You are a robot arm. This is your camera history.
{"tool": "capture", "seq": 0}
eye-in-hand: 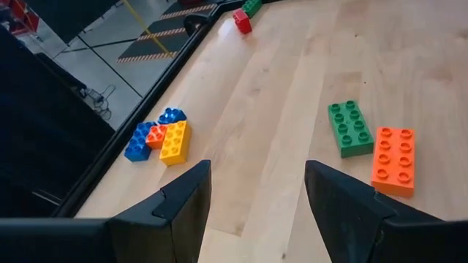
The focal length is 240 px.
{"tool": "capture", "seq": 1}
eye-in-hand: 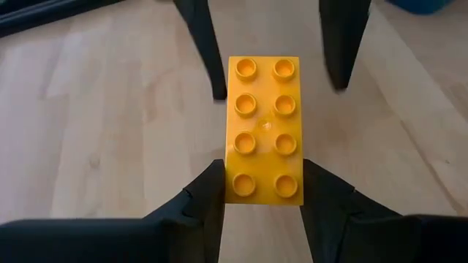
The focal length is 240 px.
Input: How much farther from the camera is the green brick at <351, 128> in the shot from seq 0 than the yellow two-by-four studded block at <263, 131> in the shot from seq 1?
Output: 15.3 centimetres
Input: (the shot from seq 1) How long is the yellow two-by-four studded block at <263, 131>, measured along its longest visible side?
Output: 6.3 centimetres
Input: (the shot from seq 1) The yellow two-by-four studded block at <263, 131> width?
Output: 3.1 centimetres
